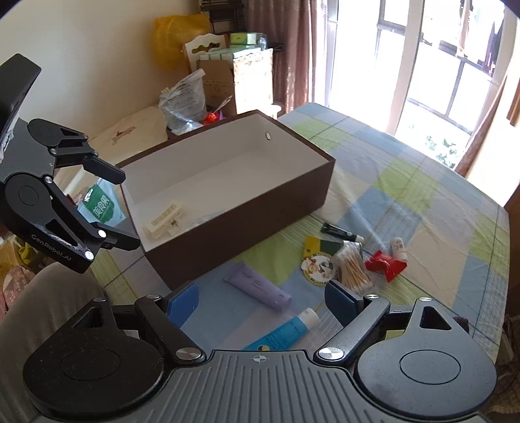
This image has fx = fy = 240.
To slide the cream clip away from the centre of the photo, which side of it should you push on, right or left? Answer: Right.
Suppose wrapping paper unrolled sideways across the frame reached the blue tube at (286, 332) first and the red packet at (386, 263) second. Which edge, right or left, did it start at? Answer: Left.
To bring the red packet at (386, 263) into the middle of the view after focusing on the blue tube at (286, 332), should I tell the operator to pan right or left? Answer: Right.
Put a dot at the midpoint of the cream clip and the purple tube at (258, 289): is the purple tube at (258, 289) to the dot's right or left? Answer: Right.
